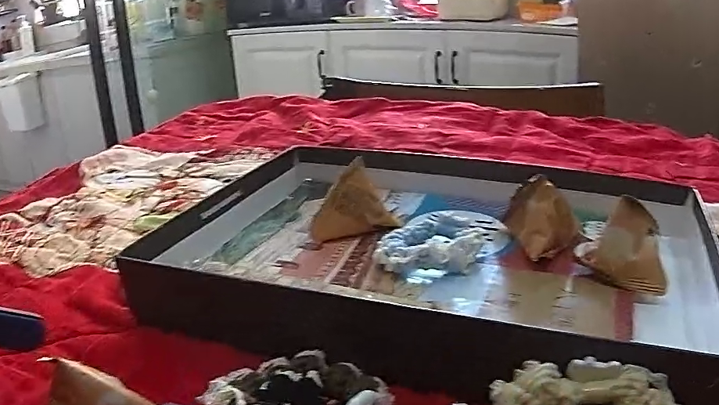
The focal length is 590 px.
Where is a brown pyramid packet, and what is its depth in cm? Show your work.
Pixel: (354, 207)
Edges: (310, 236), (378, 192)
Span in the image = sqrt((378 - 310)^2 + (236 - 192)^2) = 81 px
Real span ≈ 5.4 cm
Depth = focal length * real span / span in the image = 590 * 5.4 / 81 = 39.3 cm
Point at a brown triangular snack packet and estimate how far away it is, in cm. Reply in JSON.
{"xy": [623, 257], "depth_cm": 29.2}
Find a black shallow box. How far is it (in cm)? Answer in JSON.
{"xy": [410, 345], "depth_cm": 24.6}
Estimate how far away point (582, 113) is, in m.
0.791
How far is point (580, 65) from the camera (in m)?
1.294
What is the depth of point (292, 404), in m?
0.228
